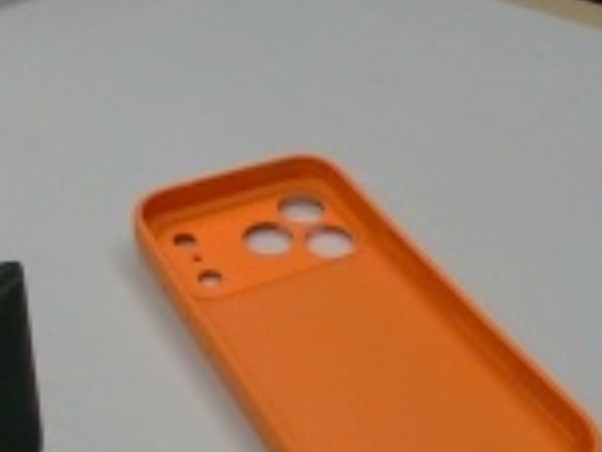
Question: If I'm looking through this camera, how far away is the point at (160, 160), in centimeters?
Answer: around 33.2cm

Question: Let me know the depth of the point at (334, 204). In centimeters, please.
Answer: around 30.1cm

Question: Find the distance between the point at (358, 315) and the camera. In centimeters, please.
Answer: around 26.0cm

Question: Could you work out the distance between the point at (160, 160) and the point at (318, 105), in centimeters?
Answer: around 7.9cm

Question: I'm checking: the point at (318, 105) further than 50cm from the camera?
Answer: no

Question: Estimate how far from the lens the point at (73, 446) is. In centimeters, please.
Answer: around 21.9cm

